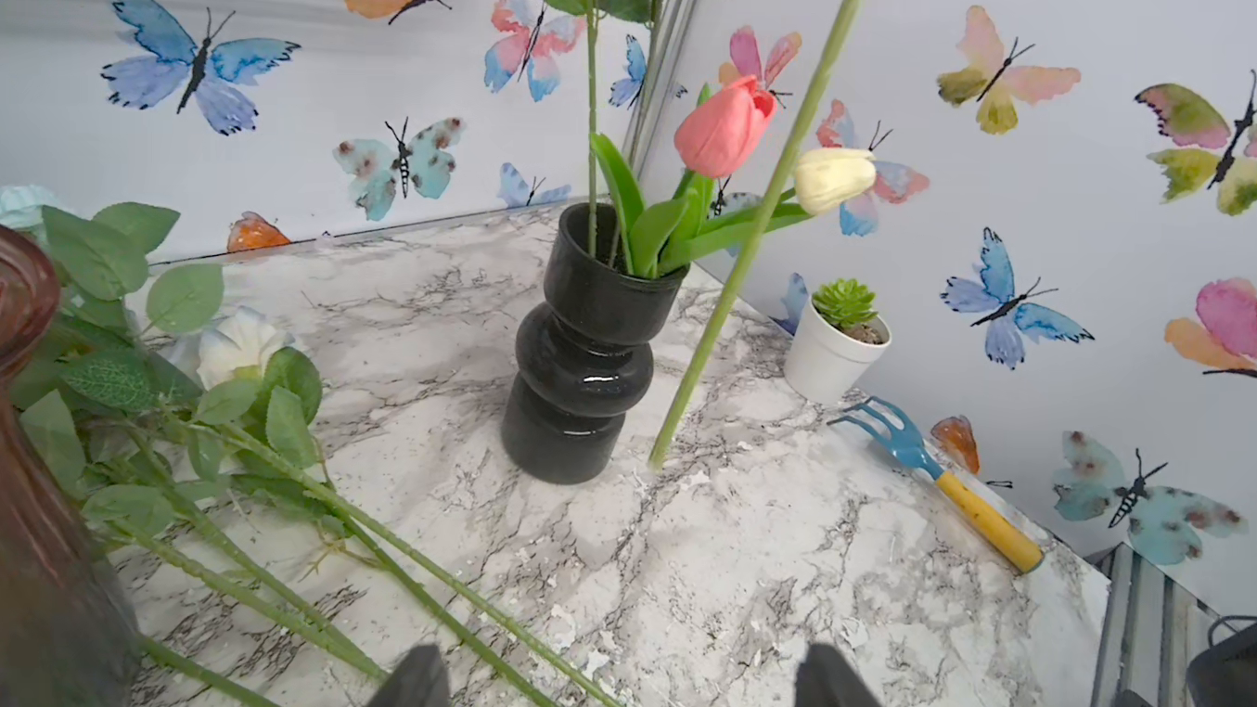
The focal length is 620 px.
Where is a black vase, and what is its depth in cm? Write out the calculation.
Pixel: (587, 329)
Endpoints: (520, 326), (653, 375)
Size in pixels = sqrt((653 - 520)^2 + (375 - 326)^2) = 142 px
Actual size ≈ 10.0 cm
Depth = focal length * actual size / size in pixels = 620 * 10.0 / 142 = 43.7 cm
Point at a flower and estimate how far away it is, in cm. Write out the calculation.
Pixel: (724, 128)
Endpoints: (703, 103), (751, 152)
Size in pixels = sqrt((751 - 703)^2 + (152 - 103)^2) = 69 px
Actual size ≈ 2.9 cm
Depth = focal length * actual size / size in pixels = 620 * 2.9 / 69 = 26.1 cm
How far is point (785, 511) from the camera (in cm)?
52.9
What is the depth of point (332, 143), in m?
0.600
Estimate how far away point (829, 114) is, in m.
0.755
